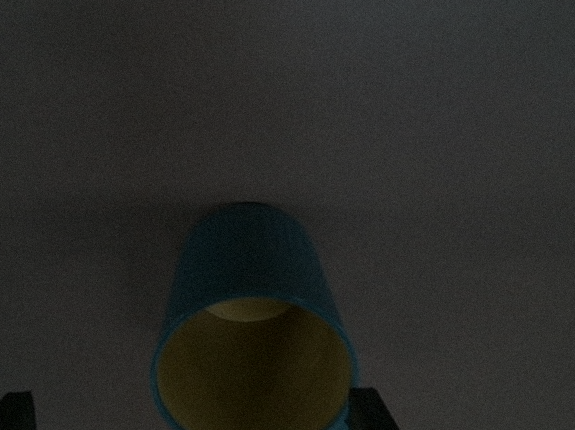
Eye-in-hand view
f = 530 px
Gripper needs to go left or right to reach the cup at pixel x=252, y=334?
right
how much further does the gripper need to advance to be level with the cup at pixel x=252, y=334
around 0.125 m
